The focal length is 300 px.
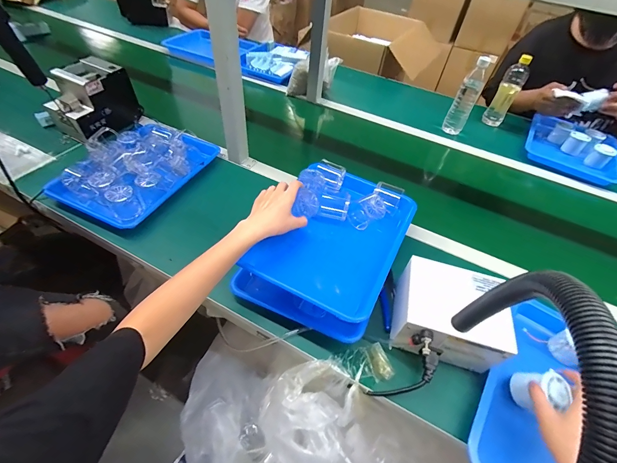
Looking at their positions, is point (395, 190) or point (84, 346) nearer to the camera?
point (395, 190)

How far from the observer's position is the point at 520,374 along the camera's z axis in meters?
0.482

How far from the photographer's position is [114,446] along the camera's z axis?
1022 millimetres

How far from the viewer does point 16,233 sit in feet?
3.436

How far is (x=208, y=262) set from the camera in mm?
432

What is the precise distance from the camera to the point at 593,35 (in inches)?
33.35

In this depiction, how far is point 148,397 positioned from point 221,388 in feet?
2.237

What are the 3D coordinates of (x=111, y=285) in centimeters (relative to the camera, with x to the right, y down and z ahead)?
(-89.7, 24.7, 138.4)

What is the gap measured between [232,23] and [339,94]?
591 millimetres

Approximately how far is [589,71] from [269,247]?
4.098ft

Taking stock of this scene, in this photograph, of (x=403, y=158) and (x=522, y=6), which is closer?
(x=403, y=158)

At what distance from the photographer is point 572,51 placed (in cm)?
103.6

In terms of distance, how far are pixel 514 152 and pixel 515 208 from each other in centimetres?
64.4

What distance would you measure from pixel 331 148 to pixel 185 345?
92.3cm

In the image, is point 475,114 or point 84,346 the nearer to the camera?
point 84,346

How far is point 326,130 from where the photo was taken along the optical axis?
1.161 metres

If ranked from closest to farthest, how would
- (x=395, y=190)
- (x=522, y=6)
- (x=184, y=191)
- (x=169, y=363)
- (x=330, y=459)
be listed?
(x=330, y=459)
(x=395, y=190)
(x=184, y=191)
(x=169, y=363)
(x=522, y=6)

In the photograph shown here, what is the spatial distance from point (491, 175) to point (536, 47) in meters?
0.478

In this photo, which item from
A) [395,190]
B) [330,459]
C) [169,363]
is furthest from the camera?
[169,363]

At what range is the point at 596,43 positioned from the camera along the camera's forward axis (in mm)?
871

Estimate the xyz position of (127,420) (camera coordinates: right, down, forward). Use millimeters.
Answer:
(-622, 650, 1047)

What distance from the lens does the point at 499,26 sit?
2.145m

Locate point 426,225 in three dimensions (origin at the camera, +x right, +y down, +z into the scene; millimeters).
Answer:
(476, -25, 1218)
